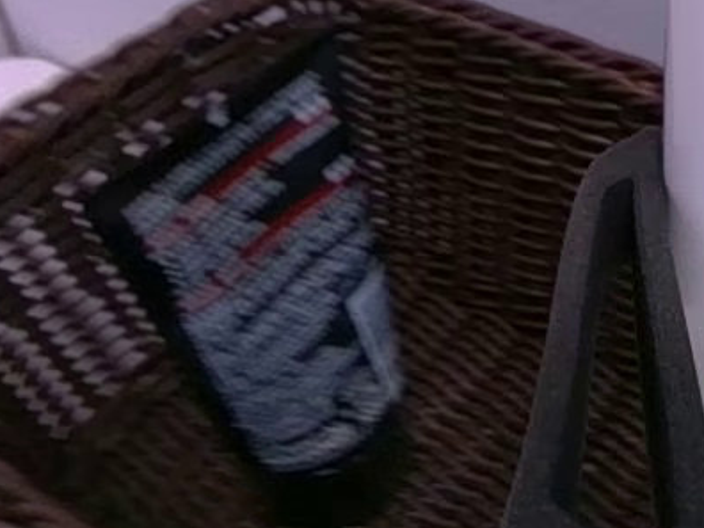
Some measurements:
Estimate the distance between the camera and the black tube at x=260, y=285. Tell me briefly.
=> Roughly 28.9 cm from the viewpoint.
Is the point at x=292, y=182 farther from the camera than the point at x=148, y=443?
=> no
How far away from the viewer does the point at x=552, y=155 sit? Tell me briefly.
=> About 33.8 cm.
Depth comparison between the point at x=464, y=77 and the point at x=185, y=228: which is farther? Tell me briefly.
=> That would be the point at x=464, y=77.
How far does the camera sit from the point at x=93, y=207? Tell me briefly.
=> 26.2 cm, roughly.
